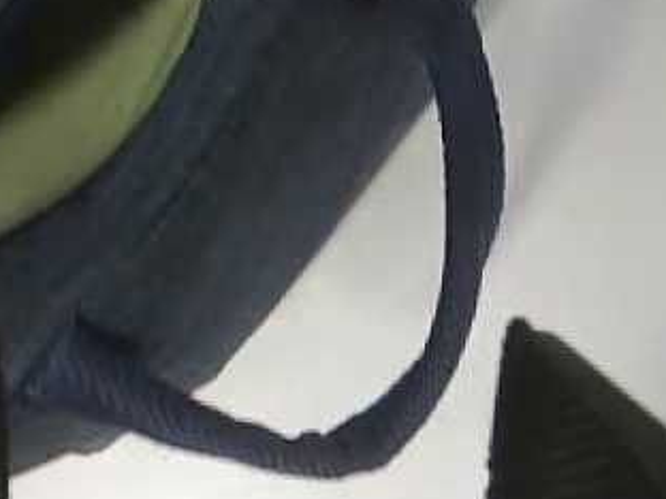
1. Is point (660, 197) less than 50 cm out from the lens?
yes
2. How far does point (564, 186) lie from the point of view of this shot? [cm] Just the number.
39.9
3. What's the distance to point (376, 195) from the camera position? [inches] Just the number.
15.8
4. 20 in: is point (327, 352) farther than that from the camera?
no
